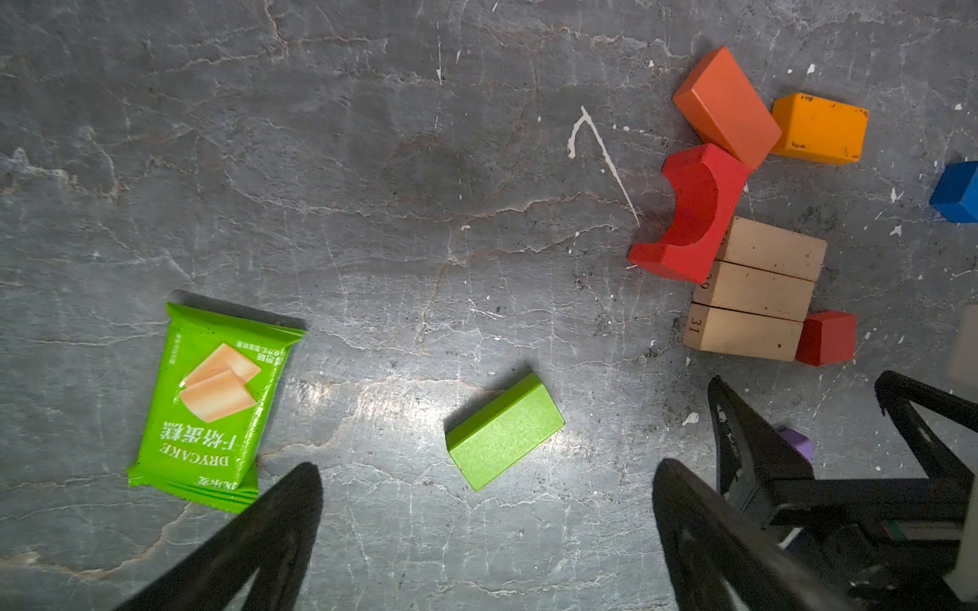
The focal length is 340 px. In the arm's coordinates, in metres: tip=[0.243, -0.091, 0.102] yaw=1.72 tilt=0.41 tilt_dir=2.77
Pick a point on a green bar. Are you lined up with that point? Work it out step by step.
Green bar: at (506, 431)
Where the gripper would land: (446, 369)
Gap right in the picture ≈ 0.030 m
Gap up in the picture ≈ -0.029 m
Picture right, in the arm's axes = (cos(yaw), sin(yaw)) = (cos(1.72), sin(1.72)) = (-0.149, 0.989)
Picture up, in the arm's axes = (-sin(yaw), cos(yaw)) = (-0.989, -0.149)
Move = gap right · picture right + gap up · picture up = 0.030 · (-0.149, 0.989) + (-0.029) · (-0.989, -0.149) = (0.024, 0.034) m
Goal = tip + move = (0.243, -0.091) + (0.024, 0.034) = (0.267, -0.057) m
Distance to move = √(0.024² + 0.034²) = 0.042 m
Lined up (within 0.02 m)? 0.042 ≥ 0.02, so no
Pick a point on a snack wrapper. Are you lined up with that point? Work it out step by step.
Snack wrapper: at (212, 403)
Where the gripper would land: (446, 369)
Gap right in the picture ≈ -0.103 m
Gap up in the picture ≈ -0.002 m
Picture right, in the arm's axes = (cos(yaw), sin(yaw)) = (cos(1.72), sin(1.72)) = (-0.149, 0.989)
Picture up, in the arm's axes = (-sin(yaw), cos(yaw)) = (-0.989, -0.149)
Move = gap right · picture right + gap up · picture up = -0.103 · (-0.149, 0.989) + (-0.002) · (-0.989, -0.149) = (0.017, -0.102) m
Goal = tip + move = (0.243, -0.091) + (0.017, -0.102) = (0.260, -0.193) m
Distance to move = √(0.017² + (-0.102)²) = 0.103 m
Lined up (within 0.02 m)? 0.103 ≥ 0.02, so no
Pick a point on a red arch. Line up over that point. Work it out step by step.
Red arch: at (693, 212)
Where the gripper would land: (446, 369)
Gap right in the picture ≈ 0.134 m
Gap up in the picture ≈ 0.080 m
Picture right, in the arm's axes = (cos(yaw), sin(yaw)) = (cos(1.72), sin(1.72)) = (-0.149, 0.989)
Picture up, in the arm's axes = (-sin(yaw), cos(yaw)) = (-0.989, -0.149)
Move = gap right · picture right + gap up · picture up = 0.134 · (-0.149, 0.989) + 0.080 · (-0.989, -0.149) = (-0.099, 0.121) m
Goal = tip + move = (0.243, -0.091) + (-0.099, 0.121) = (0.144, 0.030) m
Distance to move = √((-0.099)² + 0.121²) = 0.156 m
Lined up already (within 0.02 m)? 0.156 ≥ 0.02, so no
